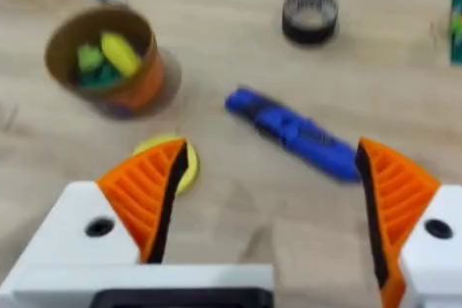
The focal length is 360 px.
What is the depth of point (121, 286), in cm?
10.1
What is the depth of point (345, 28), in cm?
57.8
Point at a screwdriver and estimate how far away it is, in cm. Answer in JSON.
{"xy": [294, 133], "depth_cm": 45.1}
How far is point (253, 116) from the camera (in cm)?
47.4
